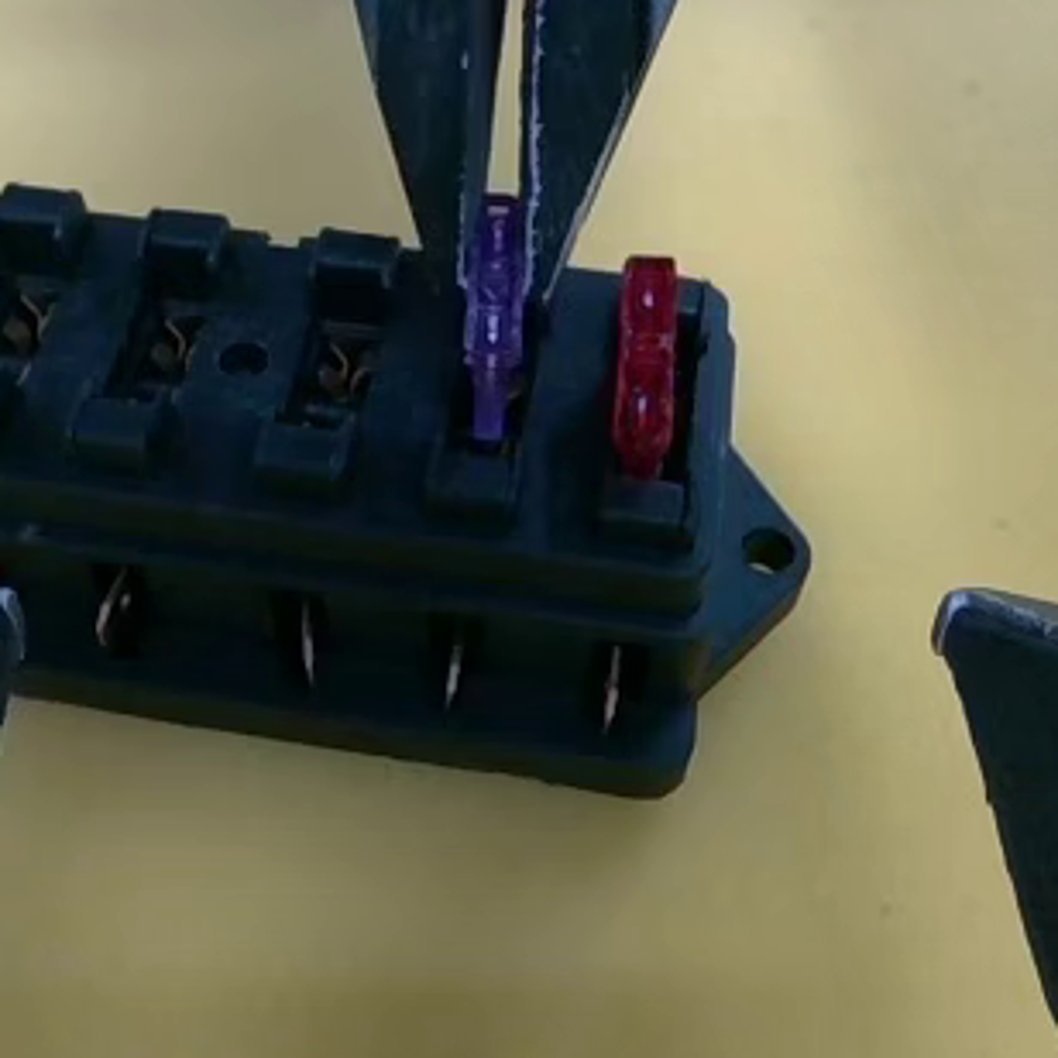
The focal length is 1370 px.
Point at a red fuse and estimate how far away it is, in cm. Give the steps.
Pixel: (644, 424)
Edges: (644, 259), (644, 479)
Size in pixels = 479 - 259 = 220 px
Physical size: about 1.9 cm
Distance = focal length * physical size / size in pixels = 1370 * 1.9 / 220 = 11.8 cm
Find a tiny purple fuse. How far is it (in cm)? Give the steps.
Pixel: (499, 276)
Edges: (496, 197), (496, 441)
Size in pixels = 441 - 197 = 244 px
Physical size: about 2.1 cm
Distance = focal length * physical size / size in pixels = 1370 * 2.1 / 244 = 11.8 cm
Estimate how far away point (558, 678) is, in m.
0.128
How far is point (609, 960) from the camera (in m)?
0.123
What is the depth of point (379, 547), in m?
0.119
